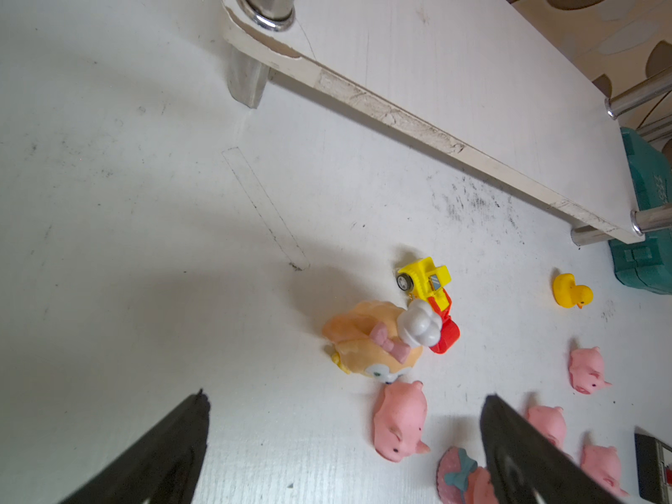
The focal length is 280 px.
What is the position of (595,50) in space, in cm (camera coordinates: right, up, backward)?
(47.7, 34.6, -49.9)

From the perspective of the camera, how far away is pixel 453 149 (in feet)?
0.68

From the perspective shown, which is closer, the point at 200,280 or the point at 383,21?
the point at 200,280

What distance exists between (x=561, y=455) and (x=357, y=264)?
15.7 centimetres

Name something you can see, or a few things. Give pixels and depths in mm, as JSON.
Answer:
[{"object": "pink bow", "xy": [392, 345], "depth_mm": 143}]

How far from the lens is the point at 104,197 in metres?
0.15

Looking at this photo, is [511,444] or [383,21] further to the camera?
[383,21]

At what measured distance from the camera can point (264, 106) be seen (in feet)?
0.68

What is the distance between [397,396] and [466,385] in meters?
0.09

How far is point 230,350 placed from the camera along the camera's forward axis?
164 mm

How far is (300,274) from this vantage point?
0.19 meters

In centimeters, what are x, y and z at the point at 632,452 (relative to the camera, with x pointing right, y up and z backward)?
(37.4, -23.6, -34.2)

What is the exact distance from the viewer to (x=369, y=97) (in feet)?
0.56

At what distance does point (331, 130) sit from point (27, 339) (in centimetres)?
21.1

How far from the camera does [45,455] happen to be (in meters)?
0.12

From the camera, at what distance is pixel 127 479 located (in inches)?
2.51

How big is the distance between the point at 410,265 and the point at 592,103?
354 mm

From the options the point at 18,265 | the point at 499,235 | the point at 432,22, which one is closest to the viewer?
the point at 18,265
